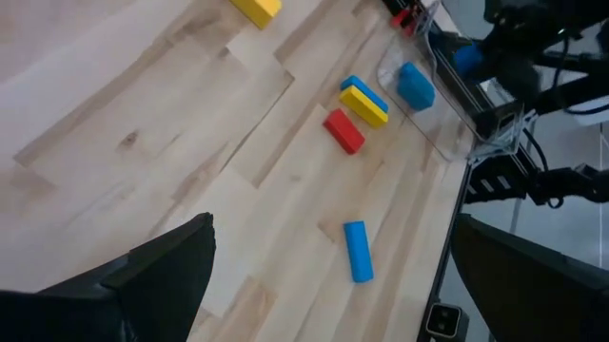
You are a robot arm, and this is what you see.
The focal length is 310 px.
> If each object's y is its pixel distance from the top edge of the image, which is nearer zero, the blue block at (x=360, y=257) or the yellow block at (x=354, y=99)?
The yellow block.
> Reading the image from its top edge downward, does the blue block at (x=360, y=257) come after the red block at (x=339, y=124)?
Yes.
